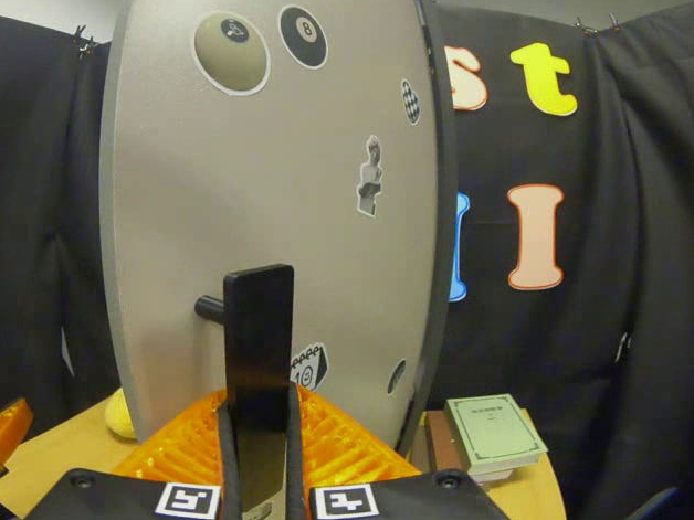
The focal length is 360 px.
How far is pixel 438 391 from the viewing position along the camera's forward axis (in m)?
0.904

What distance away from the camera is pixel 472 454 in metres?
0.559

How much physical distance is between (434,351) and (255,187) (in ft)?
1.022

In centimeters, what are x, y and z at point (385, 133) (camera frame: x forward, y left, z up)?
(25.6, -3.3, 10.9)

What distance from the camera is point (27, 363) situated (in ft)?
2.015

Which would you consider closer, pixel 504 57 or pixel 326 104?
pixel 326 104

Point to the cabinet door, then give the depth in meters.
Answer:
[265, 200], 0.162 meters

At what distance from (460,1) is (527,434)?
1287mm

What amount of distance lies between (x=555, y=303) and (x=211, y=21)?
992 mm

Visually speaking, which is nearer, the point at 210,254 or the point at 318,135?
the point at 210,254

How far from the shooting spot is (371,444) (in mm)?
101

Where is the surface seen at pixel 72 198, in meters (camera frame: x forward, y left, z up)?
(0.689, 0.691, 0.176)

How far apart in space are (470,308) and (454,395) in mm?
287

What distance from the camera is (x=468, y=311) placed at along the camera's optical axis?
2.847ft

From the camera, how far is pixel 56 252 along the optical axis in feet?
2.290

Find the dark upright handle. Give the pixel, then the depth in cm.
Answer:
[258, 343], 11.5 cm

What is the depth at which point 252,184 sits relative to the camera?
15.4cm

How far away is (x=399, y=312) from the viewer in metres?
0.317

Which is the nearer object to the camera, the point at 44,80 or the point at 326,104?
the point at 326,104
